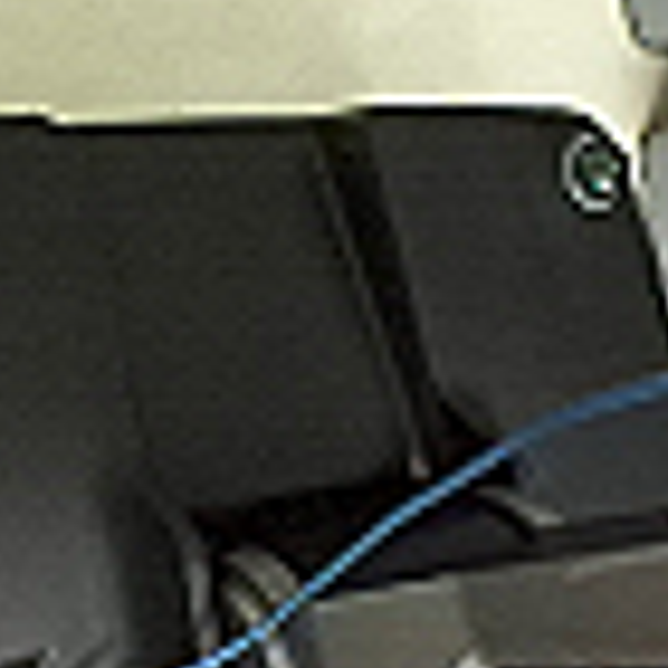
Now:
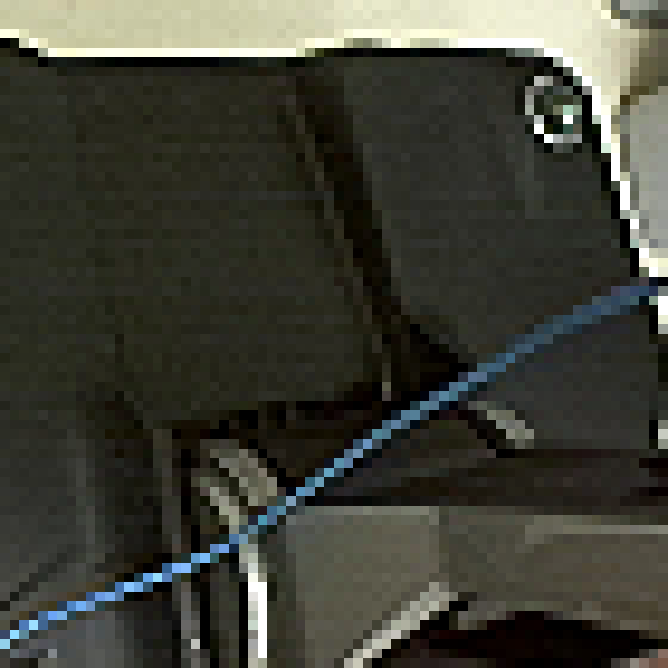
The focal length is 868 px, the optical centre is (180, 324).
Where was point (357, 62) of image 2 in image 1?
[387, 120]
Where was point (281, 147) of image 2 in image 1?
[309, 213]
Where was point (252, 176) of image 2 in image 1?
[279, 246]
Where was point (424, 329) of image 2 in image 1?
[453, 405]
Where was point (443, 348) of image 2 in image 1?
[469, 425]
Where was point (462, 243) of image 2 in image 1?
[497, 316]
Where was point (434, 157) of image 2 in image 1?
[467, 225]
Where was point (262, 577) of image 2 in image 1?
out of view
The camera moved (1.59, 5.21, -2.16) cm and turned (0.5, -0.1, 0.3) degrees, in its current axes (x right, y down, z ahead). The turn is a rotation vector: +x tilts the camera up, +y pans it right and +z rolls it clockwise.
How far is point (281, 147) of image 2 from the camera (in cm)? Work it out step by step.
Match in image 1: (309, 213)
Lens distortion: small
Corrected for the turn = (309, 213) rotated by (-0.5, 0.1, -0.3) degrees = (310, 220)
Parallax in y = 220 − 147 = 73 px
Pixels from centre = 220 − 324 = -104 px
Depth = (focal length × move down − pixels from centre × move ahead) / parallax = (868 × 5.21 − (-104) × (-2.16)) / 73 = (4522.28 − 224.64) / 73 = 4297.64 / 73 = 58.9 cm
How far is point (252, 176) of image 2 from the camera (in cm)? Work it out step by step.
Match in image 1: (279, 246)
Lens distortion: small
Corrected for the turn = (279, 246) rotated by (-0.5, 0.1, -0.3) degrees = (280, 253)
Parallax in y = 253 − 176 = 77 px
Pixels from centre = 253 − 324 = -71 px
Depth = (focal length × move down − pixels from centre × move ahead) / parallax = (868 × 5.21 − (-71) × (-2.16)) / 77 = (4522.28 − 153.36) / 77 = 4368.92 / 77 = 56.7 cm
